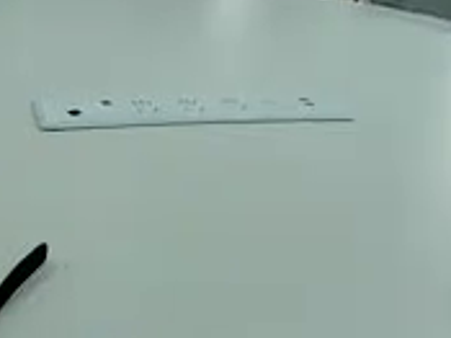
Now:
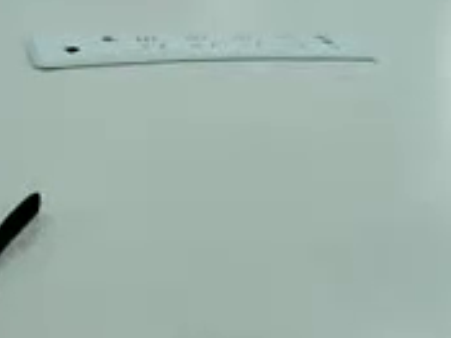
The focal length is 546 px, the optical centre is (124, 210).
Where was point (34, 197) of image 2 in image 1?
[42, 247]
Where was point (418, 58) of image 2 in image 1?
[403, 115]
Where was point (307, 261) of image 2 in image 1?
[286, 306]
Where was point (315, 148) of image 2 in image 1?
[298, 204]
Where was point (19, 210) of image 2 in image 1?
[28, 258]
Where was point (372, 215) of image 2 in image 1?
[348, 264]
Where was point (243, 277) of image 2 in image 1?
[227, 319]
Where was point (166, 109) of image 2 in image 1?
[162, 169]
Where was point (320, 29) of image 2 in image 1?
[310, 90]
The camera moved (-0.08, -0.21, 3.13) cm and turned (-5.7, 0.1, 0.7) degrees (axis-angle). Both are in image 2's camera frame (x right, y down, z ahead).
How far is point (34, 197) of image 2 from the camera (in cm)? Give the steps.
Match in image 1: (42, 247)
Lens distortion: small
Corrected for the turn = (42, 247) rotated by (5.7, -0.1, -0.7) degrees = (41, 194)
Parallax in x = 41 - 34 = 7 px, too small to triangulate
Depth: about 23.3 cm
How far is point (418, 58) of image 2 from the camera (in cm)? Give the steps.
Match in image 1: (403, 115)
Lens distortion: too large to triangulate
Depth: about 46.2 cm
